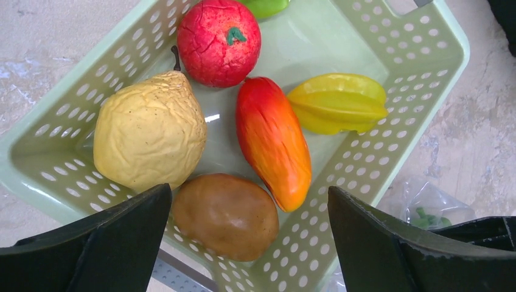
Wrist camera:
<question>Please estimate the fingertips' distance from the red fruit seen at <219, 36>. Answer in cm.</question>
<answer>10.4 cm</answer>
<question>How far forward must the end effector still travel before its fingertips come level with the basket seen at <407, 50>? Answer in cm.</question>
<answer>17.0 cm</answer>
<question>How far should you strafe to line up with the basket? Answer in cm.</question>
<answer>right 15.6 cm</answer>
